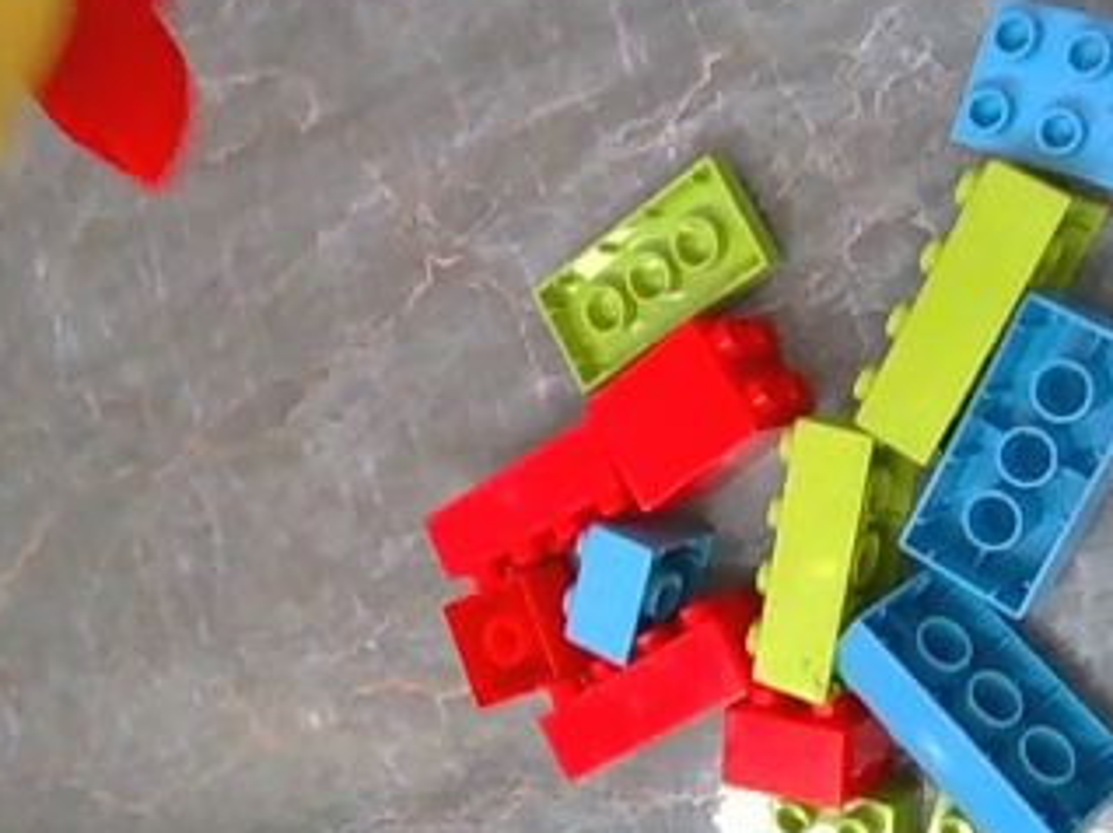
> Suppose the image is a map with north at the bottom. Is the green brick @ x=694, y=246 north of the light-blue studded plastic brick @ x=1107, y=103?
Yes.
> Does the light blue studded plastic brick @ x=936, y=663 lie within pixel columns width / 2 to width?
Yes.
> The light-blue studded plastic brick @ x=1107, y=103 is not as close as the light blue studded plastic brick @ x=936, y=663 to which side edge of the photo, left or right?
Left.
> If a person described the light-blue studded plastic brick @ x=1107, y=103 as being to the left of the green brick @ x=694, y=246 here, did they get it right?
No.
